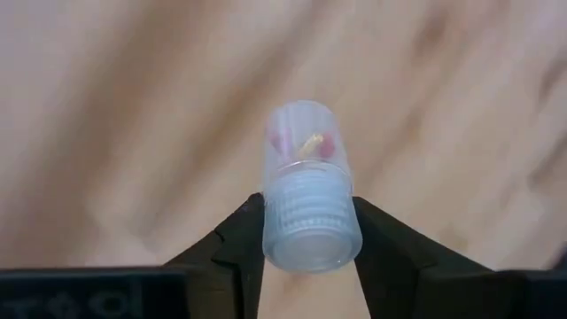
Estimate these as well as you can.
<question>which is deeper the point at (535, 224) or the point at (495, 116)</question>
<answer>the point at (535, 224)</answer>
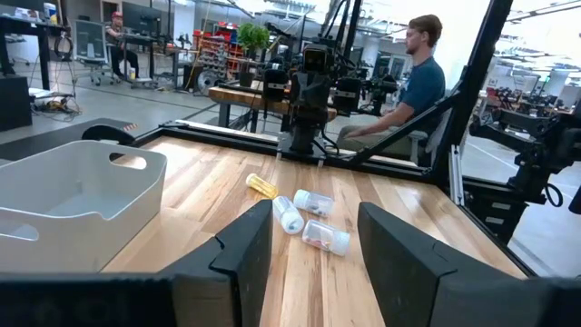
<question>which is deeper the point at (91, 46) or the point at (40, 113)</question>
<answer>the point at (91, 46)</answer>
